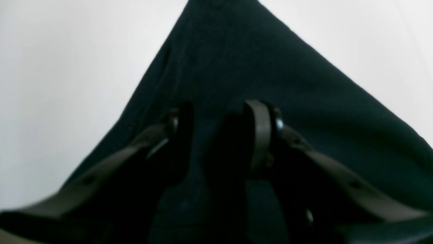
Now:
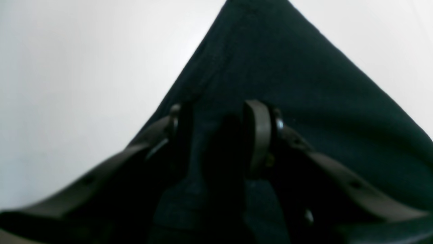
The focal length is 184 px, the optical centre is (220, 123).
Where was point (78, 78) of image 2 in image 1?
[20, 87]
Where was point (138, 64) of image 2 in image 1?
[89, 69]
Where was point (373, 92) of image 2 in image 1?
[350, 85]
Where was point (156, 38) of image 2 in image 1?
[109, 39]
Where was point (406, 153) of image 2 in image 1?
[388, 148]
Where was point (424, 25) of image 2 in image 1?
[402, 14]
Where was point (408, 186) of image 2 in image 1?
[391, 182]
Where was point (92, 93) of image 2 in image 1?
[37, 104]
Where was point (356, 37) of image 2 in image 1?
[331, 29]
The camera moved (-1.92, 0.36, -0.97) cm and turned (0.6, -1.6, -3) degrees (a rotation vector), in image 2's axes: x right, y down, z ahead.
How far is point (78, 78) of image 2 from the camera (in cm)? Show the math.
Match in image 1: (20, 87)
Lens distortion: too large to triangulate
Depth ≈ 11.2 cm
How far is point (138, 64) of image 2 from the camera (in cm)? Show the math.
Match in image 1: (89, 69)
Lens distortion: small
Corrected for the turn = (89, 69) rotated by (-0.6, 1.6, 3) degrees = (100, 66)
Shift in x = 100 - 138 = -38 px
Pixels from centre = 100 - 220 = -120 px
Depth = (focal length · move right - pixels from centre · move ahead) / shift = (184 · (-1.92) - (-120) · (-0.97)) / (-38) = (-353.28 - 116.4) / (-38) = -469.68 / (-38) = 12.4 cm
